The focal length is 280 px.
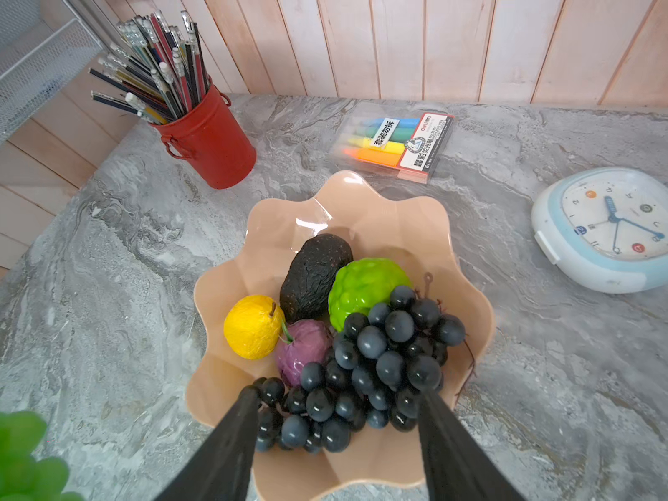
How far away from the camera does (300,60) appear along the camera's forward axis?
18.17 inches

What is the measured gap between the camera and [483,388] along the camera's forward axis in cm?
23.1

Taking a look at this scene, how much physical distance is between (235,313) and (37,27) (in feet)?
2.127

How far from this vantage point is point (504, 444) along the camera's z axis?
0.697 feet

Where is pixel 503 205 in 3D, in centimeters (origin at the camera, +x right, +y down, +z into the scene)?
(17.8, -4.5, 29.5)

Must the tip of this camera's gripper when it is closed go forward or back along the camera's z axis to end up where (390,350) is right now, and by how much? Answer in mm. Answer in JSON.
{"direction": "forward", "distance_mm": 80}

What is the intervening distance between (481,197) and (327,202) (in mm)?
169

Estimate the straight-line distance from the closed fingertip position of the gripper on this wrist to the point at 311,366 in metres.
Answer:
0.105

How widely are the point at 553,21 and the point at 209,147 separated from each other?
423 mm

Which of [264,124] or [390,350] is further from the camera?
[264,124]

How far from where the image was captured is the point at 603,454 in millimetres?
196

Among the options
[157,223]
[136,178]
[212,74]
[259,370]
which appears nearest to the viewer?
[259,370]

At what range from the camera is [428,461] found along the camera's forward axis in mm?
87

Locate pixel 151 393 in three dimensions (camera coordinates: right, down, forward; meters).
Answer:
(-0.200, 0.147, 0.312)

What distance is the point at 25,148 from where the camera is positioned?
1.718ft

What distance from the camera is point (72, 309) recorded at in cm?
40.6

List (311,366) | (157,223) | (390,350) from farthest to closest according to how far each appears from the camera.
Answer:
(157,223), (311,366), (390,350)

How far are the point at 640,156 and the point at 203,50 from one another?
66.3 cm

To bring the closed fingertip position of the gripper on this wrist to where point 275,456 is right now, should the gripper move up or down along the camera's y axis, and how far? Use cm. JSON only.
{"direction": "down", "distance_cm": 9.0}

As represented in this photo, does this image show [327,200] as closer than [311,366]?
No

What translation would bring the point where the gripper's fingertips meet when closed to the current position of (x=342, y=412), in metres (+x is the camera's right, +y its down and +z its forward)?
(0.006, 0.048, 0.086)

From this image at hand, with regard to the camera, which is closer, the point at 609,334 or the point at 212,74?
the point at 609,334

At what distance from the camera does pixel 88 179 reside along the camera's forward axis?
1.840ft

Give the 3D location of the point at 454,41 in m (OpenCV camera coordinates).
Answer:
(0.153, -0.249, 0.351)

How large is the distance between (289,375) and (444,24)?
1.342 feet

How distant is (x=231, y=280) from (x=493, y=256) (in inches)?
10.33

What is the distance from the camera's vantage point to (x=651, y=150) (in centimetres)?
27.8
